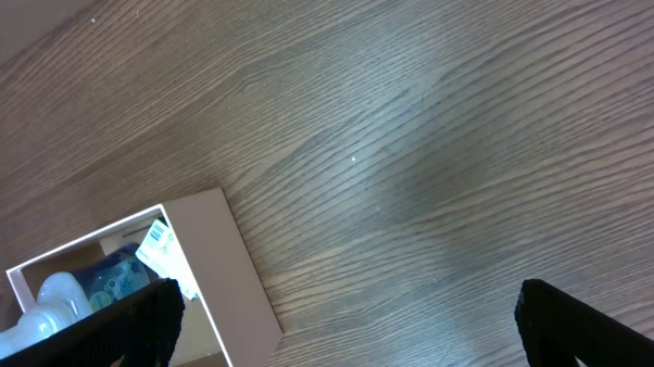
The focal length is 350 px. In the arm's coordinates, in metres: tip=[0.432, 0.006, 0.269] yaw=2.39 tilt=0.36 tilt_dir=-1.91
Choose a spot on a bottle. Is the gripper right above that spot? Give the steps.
Bottle: at (78, 291)
Going straight down, the gripper lands at: (385, 177)
Gap right in the picture: about -0.283 m
Gap up in the picture: about -0.106 m
Picture right, in the arm's axes = (cos(yaw), sin(yaw)) = (cos(2.39), sin(2.39)) = (-0.731, 0.683)
Picture up, in the arm's axes = (-sin(yaw), cos(yaw)) = (-0.683, -0.731)
Move = gap right * picture right + gap up * picture up = -0.283 * (-0.731, 0.683) + (-0.106) * (-0.683, -0.731) = (0.279, -0.116) m
Goal = tip + move = (0.432, 0.006) + (0.279, -0.116) = (0.711, -0.110) m
Distance to move = sqrt(0.279^2 + (-0.116)^2) = 0.302 m
Lined up (within 0.02 m)? 0.302 >= 0.02, so no
